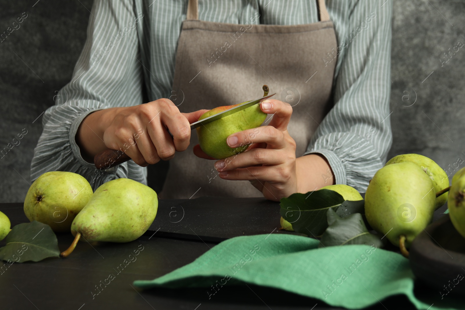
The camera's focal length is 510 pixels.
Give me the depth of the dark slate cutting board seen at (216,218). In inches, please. 21.7 in
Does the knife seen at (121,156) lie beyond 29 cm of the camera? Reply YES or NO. YES
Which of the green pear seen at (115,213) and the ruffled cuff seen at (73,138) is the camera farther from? the ruffled cuff
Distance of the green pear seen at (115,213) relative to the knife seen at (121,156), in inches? 6.1 in
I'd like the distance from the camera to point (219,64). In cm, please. 84.1 cm
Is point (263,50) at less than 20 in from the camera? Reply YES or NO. NO
